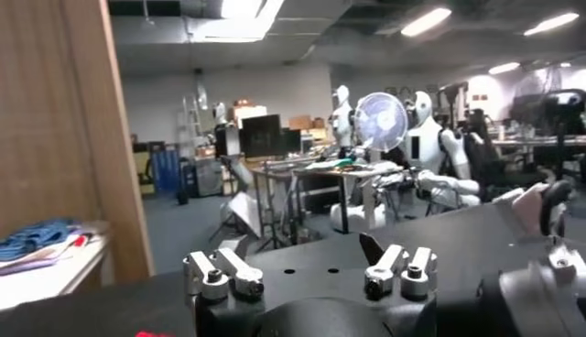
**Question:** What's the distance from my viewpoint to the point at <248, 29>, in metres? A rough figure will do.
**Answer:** ~5.61 metres

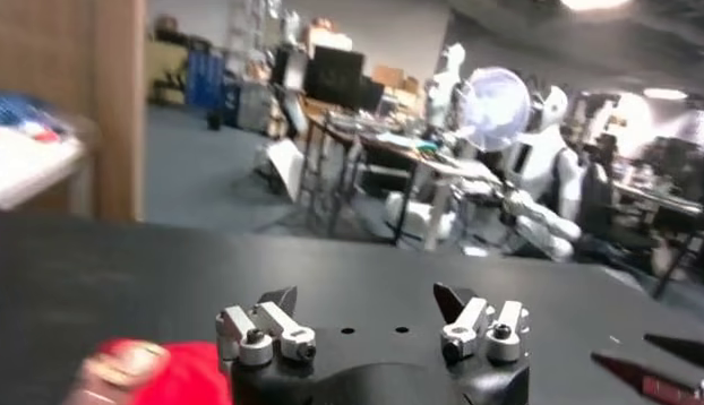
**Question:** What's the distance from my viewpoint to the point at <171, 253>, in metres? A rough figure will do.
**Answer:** ~0.48 metres

